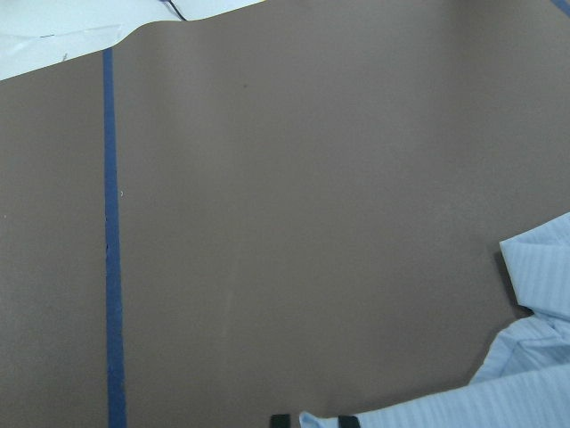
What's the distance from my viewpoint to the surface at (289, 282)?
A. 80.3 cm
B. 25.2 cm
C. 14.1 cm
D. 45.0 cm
B
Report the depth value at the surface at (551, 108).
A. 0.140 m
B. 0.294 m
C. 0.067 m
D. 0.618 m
B
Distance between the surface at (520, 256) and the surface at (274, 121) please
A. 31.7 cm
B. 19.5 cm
B
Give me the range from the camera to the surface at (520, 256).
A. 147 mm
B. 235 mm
B
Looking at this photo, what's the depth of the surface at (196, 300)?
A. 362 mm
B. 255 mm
B
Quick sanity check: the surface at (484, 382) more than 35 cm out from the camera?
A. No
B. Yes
A
